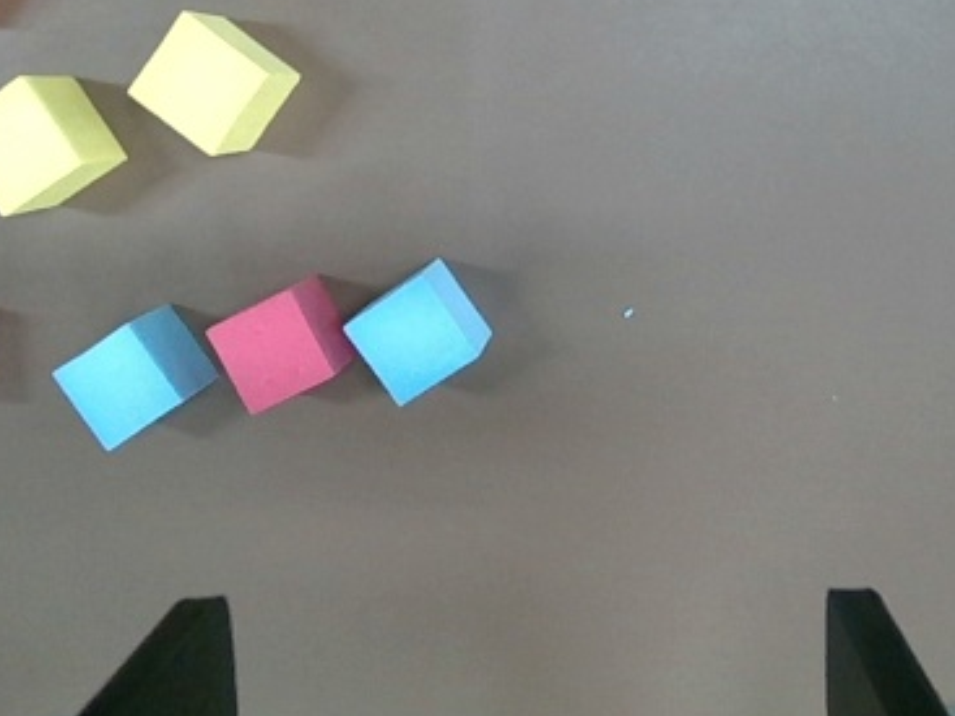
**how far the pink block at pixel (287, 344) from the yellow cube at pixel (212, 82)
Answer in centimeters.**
~16.1 centimeters

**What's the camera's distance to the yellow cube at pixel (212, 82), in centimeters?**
~58.4 centimeters

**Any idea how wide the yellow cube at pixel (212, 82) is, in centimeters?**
~7.6 centimeters

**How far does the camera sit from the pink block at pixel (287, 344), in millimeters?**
~607 millimeters

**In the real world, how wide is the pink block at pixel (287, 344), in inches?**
~2.9 inches

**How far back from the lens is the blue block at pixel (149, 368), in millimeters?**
~612 millimeters

